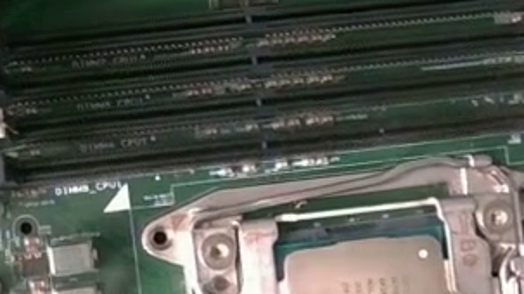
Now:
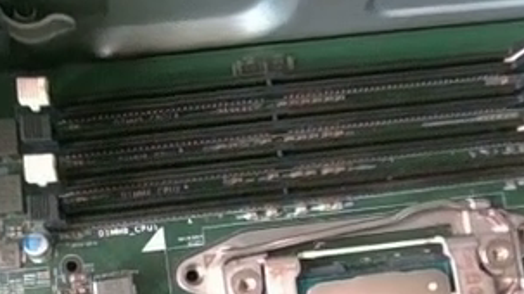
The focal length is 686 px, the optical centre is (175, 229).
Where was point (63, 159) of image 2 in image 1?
[13, 108]
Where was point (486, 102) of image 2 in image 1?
[495, 44]
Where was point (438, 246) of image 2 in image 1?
[431, 208]
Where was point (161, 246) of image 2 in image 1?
[125, 205]
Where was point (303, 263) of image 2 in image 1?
[281, 227]
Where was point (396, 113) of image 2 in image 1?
[393, 55]
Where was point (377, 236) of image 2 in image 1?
[365, 196]
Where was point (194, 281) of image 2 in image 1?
[161, 244]
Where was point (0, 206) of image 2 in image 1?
out of view
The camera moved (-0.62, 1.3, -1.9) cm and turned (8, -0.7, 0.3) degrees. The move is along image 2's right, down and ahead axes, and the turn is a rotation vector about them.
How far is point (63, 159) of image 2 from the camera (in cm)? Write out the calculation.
In image 1: (13, 108)
Lens distortion: small
Without the rotation = (13, 108) rotated by (-8, 0.7, -0.3) degrees = (24, 206)
Parallax in y = 206 - 159 = 47 px
Pixels from centre = 206 - 229 = -23 px
Depth = (focal length * move down - pixels from centre * move ahead) / parallax = (686 * 1.3 - (-23) * (-1.9)) / 47 = (891.8 - 43.7) / 47 = 848.1 / 47 = 18.0 cm
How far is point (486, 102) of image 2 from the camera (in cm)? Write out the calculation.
In image 1: (495, 44)
Lens distortion: small
Without the rotation = (495, 44) rotated by (-8, 0.7, -0.3) degrees = (496, 141)
Parallax in y = 141 - 102 = 39 px
Pixels from centre = 141 - 229 = -88 px
Depth = (focal length * move down - pixels from centre * move ahead) / parallax = (686 * 1.3 - (-88) * (-1.9)) / 39 = (891.8 - 167.2) / 39 = 724.6 / 39 = 18.6 cm
